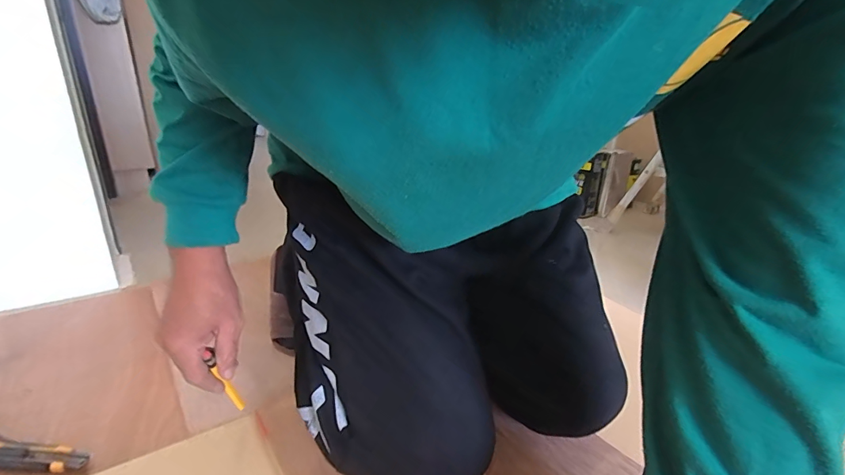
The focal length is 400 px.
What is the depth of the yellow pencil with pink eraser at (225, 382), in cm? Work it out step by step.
Edge pixels: (205, 348), (240, 410)
Actual size ≈ 7.9 cm
Size in pixels = sqrt((240 - 205)^2 + (410 - 348)^2) = 71 px
Distance = focal length * actual size / size in pixels = 400 * 7.9 / 71 = 44.5 cm
